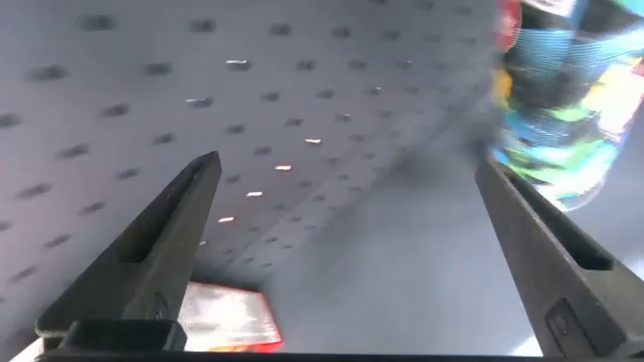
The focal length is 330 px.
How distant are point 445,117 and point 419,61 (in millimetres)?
75

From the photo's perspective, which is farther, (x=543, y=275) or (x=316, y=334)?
(x=316, y=334)

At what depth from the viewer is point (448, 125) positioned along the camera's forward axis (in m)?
0.278

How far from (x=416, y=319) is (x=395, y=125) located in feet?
0.449

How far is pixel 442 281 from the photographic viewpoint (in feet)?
0.748

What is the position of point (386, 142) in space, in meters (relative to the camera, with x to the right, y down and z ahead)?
(0.050, -0.033, 0.249)

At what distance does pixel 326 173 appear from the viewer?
235 millimetres

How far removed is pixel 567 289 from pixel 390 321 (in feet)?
0.542

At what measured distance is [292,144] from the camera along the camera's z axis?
198mm

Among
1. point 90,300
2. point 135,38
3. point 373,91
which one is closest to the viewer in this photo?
point 90,300

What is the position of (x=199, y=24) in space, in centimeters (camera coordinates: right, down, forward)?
(-4.7, -6.2, 12.6)

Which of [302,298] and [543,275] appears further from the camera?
[302,298]

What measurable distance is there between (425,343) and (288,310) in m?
0.107

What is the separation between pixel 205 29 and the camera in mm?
128

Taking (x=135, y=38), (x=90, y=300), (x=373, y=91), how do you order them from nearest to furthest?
(x=90, y=300), (x=135, y=38), (x=373, y=91)

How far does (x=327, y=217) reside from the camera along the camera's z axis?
27.4cm

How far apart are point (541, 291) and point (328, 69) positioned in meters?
0.137

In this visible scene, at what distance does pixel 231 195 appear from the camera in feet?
0.656

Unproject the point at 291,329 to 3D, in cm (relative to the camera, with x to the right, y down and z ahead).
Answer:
(-2.3, 11.2, 25.6)

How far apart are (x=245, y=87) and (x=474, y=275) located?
7.42 inches

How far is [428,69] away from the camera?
0.218 metres

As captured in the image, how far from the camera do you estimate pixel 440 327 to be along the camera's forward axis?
0.215 m

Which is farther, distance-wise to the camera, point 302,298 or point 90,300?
point 302,298
